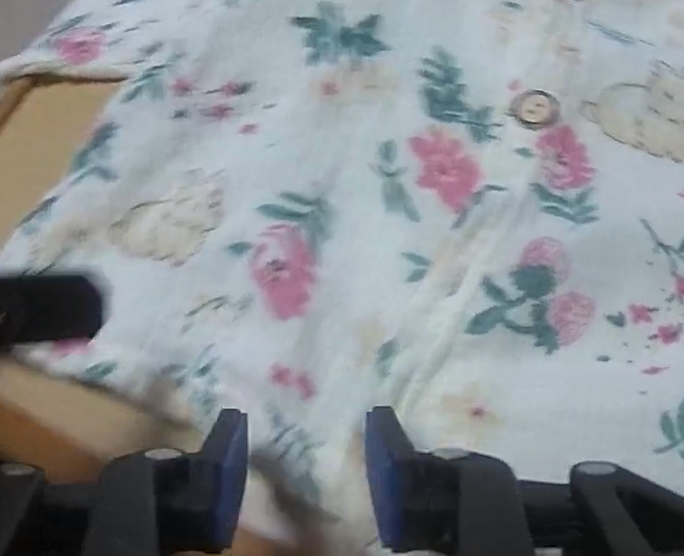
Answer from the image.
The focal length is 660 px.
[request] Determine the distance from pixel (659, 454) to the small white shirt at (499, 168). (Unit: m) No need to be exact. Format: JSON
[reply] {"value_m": 0.10}
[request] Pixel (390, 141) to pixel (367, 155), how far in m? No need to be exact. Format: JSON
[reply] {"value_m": 0.01}
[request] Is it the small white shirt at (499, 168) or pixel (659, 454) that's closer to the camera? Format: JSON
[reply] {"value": "pixel (659, 454)"}
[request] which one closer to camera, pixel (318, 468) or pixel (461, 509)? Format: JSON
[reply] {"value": "pixel (461, 509)"}
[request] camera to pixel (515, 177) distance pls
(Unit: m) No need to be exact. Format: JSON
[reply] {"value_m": 0.21}
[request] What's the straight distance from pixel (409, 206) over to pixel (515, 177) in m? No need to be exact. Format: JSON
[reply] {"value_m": 0.04}
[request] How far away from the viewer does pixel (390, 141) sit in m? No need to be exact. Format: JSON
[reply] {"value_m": 0.23}
